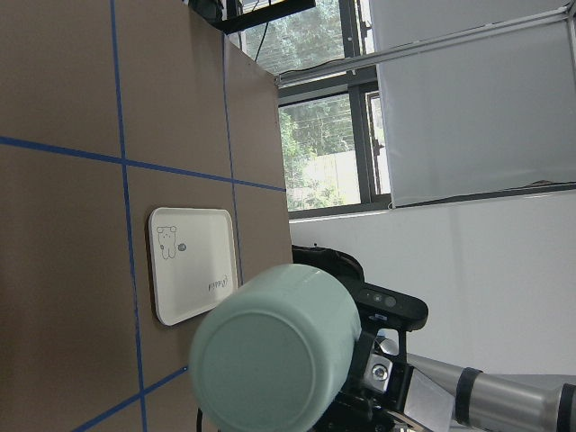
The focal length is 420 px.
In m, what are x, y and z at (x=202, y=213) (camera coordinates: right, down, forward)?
(-0.191, -0.009, 0.938)

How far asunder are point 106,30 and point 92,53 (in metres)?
0.07

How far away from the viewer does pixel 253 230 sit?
1183 millimetres

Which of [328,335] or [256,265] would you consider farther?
[256,265]

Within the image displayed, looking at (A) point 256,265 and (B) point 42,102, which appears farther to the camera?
(A) point 256,265

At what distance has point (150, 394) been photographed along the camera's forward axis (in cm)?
73.0

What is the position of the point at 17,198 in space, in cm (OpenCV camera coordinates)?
(-34.7, -2.5, 53.5)

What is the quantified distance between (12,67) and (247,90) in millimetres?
760

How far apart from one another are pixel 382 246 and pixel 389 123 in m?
0.77

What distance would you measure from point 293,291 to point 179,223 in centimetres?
62.7

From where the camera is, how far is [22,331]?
52.5 centimetres

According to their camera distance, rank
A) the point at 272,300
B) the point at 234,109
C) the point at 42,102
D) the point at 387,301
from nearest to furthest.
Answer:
the point at 272,300
the point at 387,301
the point at 42,102
the point at 234,109

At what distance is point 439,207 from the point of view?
2359mm

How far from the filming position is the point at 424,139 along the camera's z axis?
253.7 centimetres

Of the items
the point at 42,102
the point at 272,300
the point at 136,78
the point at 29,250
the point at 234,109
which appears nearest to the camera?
the point at 272,300

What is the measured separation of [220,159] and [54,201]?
1.639 ft

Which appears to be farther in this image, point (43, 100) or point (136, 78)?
point (136, 78)

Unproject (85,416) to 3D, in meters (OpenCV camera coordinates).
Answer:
(-0.292, 0.286, 0.599)

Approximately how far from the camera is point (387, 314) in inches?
14.33

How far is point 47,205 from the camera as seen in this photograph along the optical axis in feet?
1.89

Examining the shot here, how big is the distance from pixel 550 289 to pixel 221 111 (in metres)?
2.00

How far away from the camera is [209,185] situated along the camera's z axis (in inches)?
38.63

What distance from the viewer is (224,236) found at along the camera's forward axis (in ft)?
3.35
